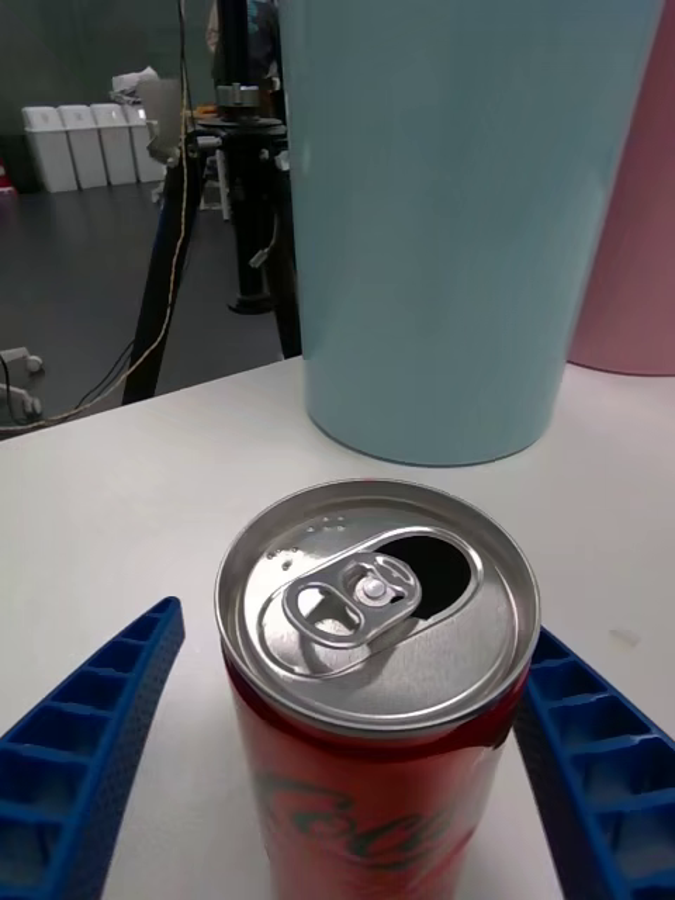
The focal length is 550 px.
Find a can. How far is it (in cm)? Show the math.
Location: (376, 677)
Endpoints: (234, 690), (522, 690)
Size in pixels = 522 − 234 = 288 px
Physical size ≈ 4.3 cm
Depth = focal length × physical size / size in pixels = 550 × 4.3 / 288 = 8.2 cm
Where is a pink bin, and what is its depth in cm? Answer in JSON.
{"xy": [629, 311], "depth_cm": 34.2}
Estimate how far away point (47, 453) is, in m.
0.296
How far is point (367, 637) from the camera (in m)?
0.082
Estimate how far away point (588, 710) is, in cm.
10.4
